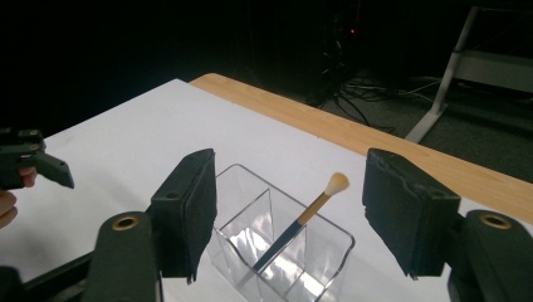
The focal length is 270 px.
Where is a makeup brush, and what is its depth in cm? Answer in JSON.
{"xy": [340, 183], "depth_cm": 18.4}
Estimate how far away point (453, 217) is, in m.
0.07
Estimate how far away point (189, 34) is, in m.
1.19
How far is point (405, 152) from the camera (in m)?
0.43
